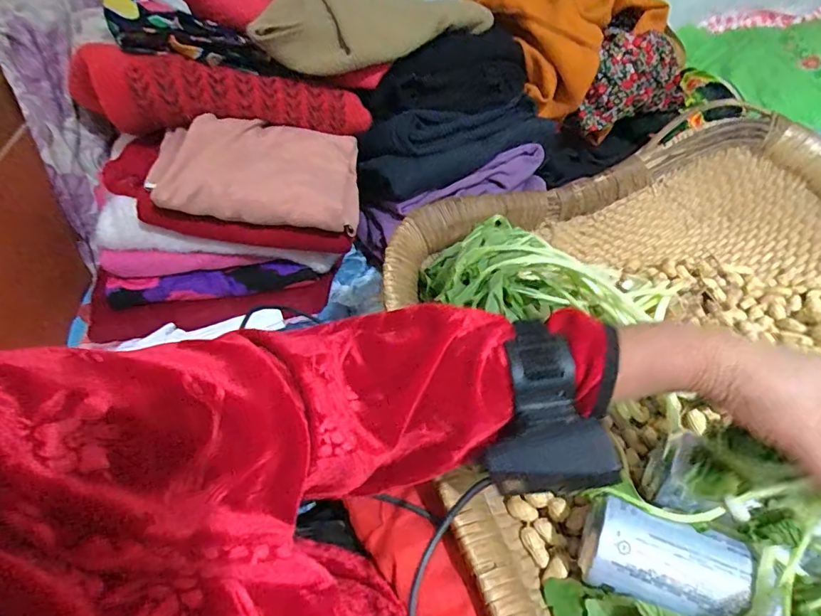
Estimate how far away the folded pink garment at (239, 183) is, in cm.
58.7
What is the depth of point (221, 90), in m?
0.563
